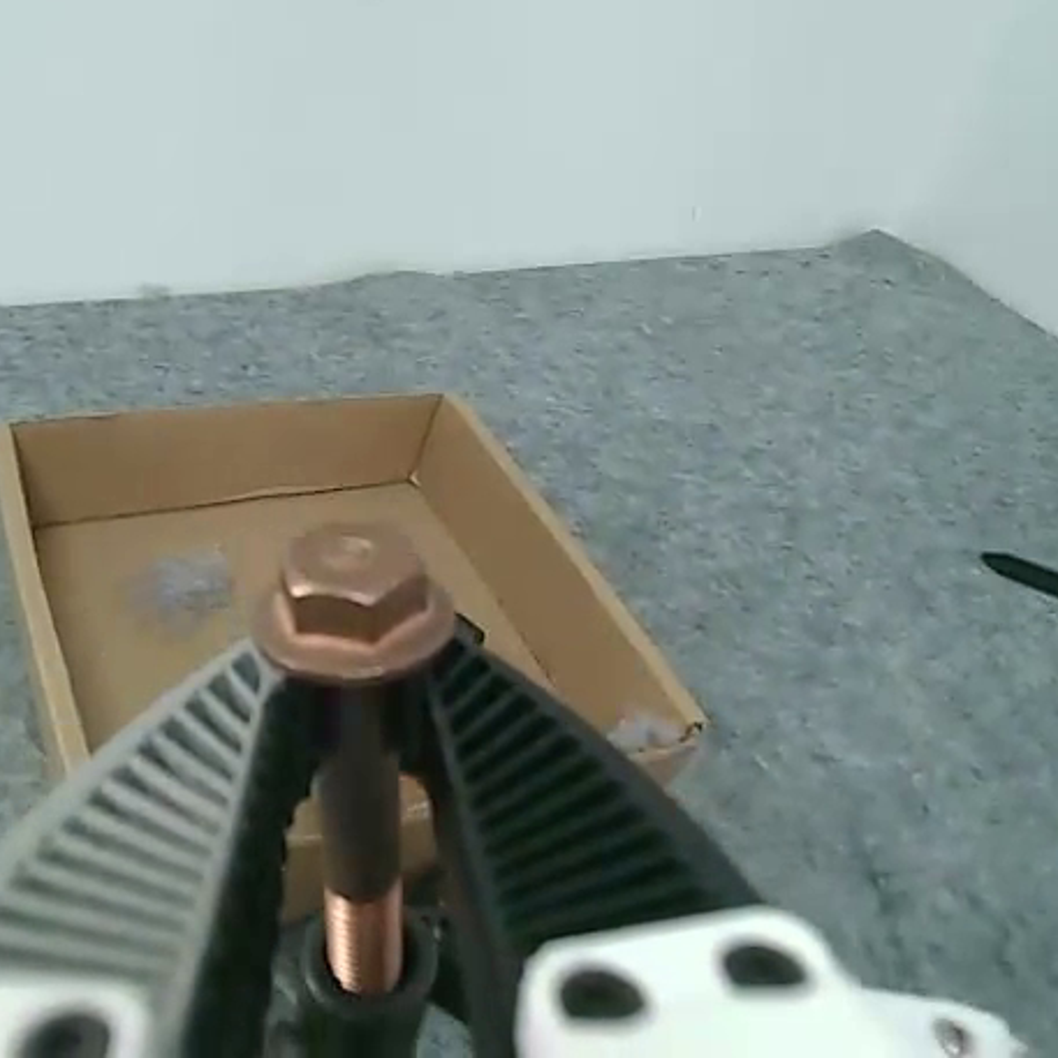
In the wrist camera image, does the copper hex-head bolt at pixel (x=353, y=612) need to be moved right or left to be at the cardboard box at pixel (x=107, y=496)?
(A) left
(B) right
(A)
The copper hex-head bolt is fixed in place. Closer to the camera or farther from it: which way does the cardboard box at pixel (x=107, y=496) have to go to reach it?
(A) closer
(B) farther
(A)
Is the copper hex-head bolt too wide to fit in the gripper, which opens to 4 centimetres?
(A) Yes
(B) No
(B)
